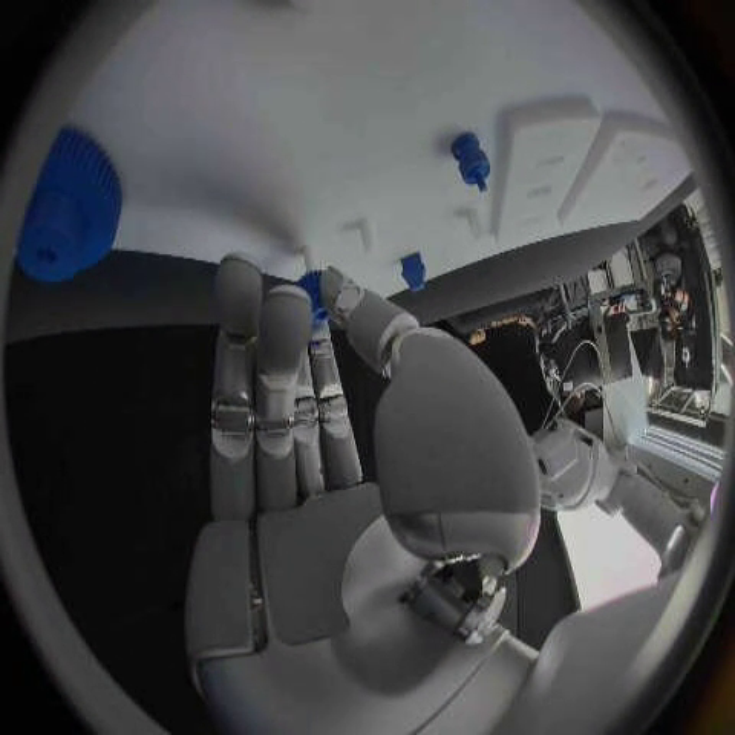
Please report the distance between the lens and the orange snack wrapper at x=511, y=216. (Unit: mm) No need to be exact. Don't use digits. no orange snack wrapper in this image
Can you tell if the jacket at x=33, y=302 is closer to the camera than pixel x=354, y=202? jacket not visible
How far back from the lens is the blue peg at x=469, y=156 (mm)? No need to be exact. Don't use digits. sixty-five millimetres
